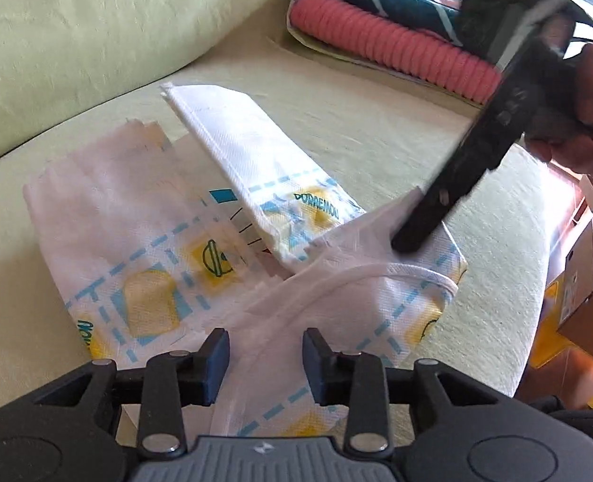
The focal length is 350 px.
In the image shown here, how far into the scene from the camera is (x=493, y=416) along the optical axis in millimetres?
62

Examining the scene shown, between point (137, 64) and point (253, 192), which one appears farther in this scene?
point (137, 64)

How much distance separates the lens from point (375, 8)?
1.727 ft

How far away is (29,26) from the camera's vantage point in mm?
277

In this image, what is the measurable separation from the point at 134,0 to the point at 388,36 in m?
0.409

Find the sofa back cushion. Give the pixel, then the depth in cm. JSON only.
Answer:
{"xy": [53, 19], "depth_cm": 29.9}

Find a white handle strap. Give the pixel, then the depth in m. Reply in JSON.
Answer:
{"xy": [388, 274], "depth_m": 0.182}

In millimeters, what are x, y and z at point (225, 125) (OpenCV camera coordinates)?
(-45, -74, 214)

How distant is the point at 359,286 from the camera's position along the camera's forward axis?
0.176 meters

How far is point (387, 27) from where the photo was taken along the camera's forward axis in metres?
0.521

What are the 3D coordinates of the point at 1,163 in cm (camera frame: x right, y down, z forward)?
(-35.1, -10.0, 30.5)

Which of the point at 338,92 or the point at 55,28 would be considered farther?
the point at 338,92

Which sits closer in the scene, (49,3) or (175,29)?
(49,3)

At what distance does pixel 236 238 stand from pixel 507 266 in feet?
0.745

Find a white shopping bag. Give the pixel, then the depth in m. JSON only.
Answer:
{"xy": [152, 242], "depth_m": 0.181}

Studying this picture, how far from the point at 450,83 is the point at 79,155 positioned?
1.762ft

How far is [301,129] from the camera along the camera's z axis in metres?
0.385

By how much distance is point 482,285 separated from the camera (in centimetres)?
24.6

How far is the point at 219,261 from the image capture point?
7.50 inches

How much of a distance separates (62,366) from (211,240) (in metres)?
0.118
